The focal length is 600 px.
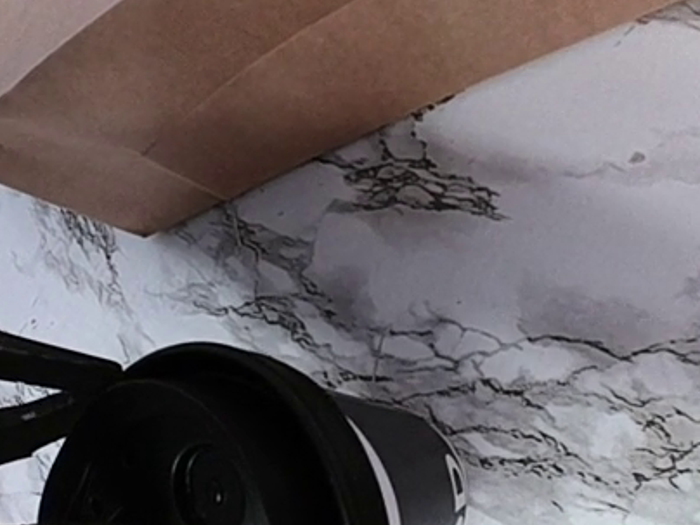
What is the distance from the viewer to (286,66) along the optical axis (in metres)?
0.21

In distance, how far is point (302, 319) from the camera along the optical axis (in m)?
0.24

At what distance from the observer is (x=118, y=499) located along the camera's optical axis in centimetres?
11.3

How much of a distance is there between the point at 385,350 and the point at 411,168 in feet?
0.24

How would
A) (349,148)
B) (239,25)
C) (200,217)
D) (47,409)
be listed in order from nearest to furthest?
1. (47,409)
2. (239,25)
3. (349,148)
4. (200,217)

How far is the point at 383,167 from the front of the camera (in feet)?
0.80

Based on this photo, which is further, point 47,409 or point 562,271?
point 562,271

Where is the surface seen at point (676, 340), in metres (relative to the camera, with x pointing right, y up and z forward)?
(0.109, -0.026, 0.179)

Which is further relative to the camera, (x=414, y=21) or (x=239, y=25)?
(x=414, y=21)

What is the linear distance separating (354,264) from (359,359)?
38mm

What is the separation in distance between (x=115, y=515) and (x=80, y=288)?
0.756ft

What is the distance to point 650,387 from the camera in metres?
0.18

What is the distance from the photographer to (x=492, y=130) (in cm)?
22.7

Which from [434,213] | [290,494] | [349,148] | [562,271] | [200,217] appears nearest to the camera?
[290,494]

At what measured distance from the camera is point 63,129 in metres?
0.20

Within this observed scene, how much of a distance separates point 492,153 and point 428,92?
3.6 centimetres

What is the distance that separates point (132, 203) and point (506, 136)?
0.541 feet

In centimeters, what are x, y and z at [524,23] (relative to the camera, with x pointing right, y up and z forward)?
(6.5, 9.0, 20.7)

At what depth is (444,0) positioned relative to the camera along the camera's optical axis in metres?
0.20

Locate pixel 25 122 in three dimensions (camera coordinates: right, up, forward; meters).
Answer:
(-0.116, 0.050, 0.188)

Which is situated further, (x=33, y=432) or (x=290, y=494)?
(x=33, y=432)

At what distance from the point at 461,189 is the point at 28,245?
28.2 centimetres

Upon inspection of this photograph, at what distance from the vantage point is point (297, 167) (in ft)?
0.86
